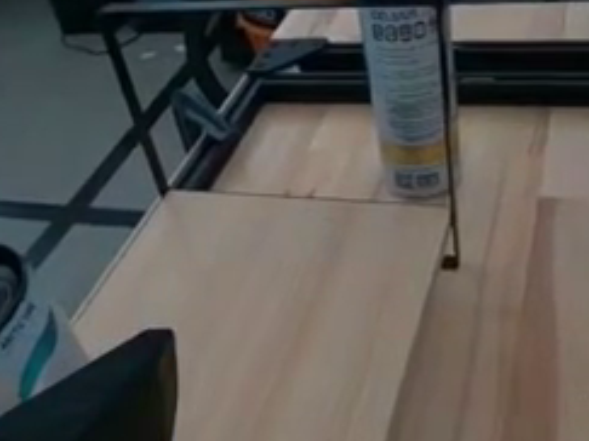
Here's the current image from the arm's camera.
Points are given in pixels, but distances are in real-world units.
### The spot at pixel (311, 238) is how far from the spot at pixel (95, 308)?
134 mm.

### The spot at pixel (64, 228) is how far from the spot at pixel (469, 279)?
1832 mm.

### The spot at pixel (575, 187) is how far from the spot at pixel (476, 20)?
273 mm.

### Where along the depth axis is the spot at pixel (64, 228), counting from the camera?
2168 mm.

